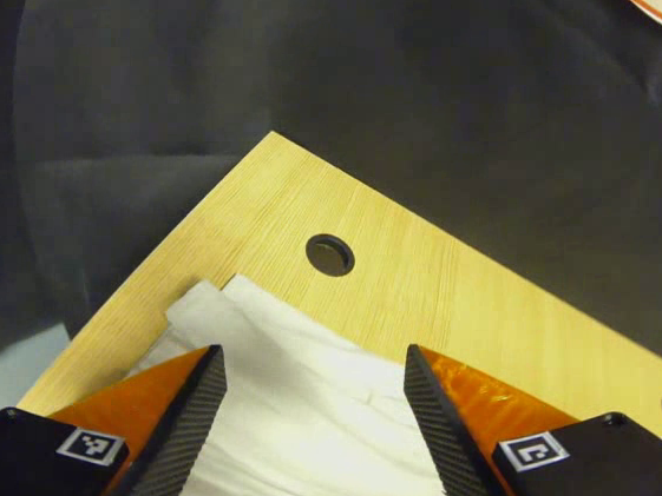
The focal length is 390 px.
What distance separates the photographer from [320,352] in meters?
0.327

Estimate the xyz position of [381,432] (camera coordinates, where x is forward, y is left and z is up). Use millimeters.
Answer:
(299, -46, -189)

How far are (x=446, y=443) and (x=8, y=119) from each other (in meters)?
0.448

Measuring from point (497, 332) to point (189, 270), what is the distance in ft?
1.213

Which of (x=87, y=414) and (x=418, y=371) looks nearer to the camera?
(x=87, y=414)

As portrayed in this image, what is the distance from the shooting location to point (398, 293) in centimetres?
41.4

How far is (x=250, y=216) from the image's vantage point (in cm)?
39.2

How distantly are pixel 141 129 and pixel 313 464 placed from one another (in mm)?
412

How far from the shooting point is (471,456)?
81 mm

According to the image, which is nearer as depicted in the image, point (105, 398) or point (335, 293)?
point (105, 398)

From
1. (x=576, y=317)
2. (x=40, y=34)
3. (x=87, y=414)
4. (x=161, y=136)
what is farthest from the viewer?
(x=576, y=317)

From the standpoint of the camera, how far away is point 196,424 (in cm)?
11.0

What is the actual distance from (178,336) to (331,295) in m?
0.157

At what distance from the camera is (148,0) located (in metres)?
0.234

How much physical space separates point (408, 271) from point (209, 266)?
0.229 meters

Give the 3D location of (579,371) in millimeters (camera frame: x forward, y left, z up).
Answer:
(457, -375, -230)

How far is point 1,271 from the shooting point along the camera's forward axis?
407 mm

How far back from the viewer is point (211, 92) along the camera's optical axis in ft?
1.186

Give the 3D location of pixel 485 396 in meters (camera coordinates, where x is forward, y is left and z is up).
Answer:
(0.112, -0.052, -0.059)

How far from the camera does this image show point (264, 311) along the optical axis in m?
0.333

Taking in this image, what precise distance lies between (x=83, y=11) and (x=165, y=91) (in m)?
0.139

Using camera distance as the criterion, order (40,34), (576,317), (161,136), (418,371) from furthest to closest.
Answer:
(576,317), (161,136), (40,34), (418,371)

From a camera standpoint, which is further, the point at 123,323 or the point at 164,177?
the point at 164,177
